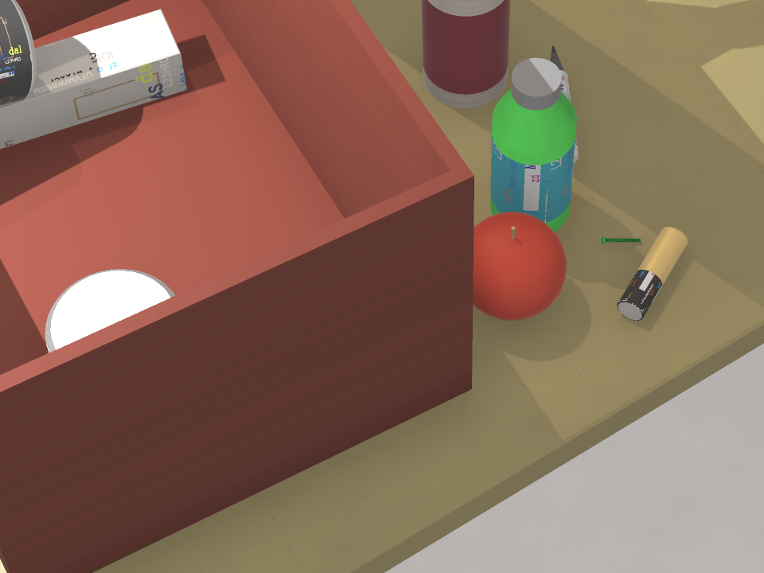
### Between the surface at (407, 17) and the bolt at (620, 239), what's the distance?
The actual distance between the surface at (407, 17) and the bolt at (620, 239) is close to 0.8 feet.

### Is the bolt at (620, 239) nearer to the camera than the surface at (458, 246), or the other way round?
Out of the surface at (458, 246) and the bolt at (620, 239), closest to the camera is the surface at (458, 246).

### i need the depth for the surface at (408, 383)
The distance between the lens and the surface at (408, 383) is 4.1 feet.

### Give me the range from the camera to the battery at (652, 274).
By my estimate, the battery at (652, 274) is 4.4 feet from the camera.

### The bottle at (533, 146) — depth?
Measured from the camera, the bottle at (533, 146) is 4.2 feet away.

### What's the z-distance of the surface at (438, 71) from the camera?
In camera coordinates, the surface at (438, 71) has a depth of 4.6 feet.

